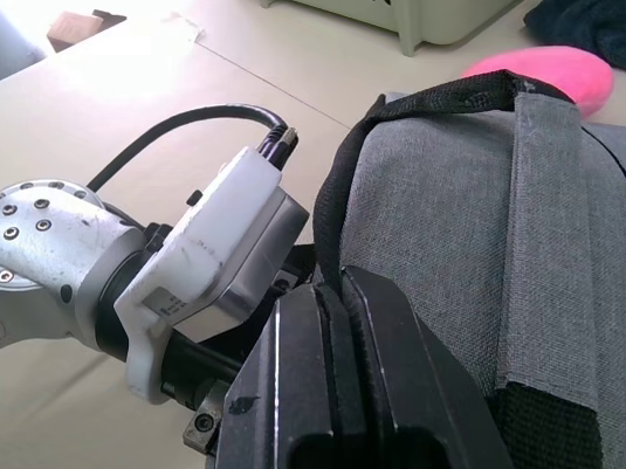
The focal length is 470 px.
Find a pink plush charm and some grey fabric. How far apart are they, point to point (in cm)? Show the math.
Pink plush charm: pixel (575, 70), depth ≈ 30.1 cm
Grey fabric: pixel (509, 238), depth ≈ 11.3 cm
Gap across the image ≈ 18.2 cm
Depth gap = 30.1 - 11.3 = 18.8 cm
Distance = √(gap across the image² + depth gap²) = √(18.2² + 18.8²) = 26.2 cm
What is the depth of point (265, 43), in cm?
49.2
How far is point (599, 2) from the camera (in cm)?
36.5
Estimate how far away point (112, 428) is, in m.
0.241
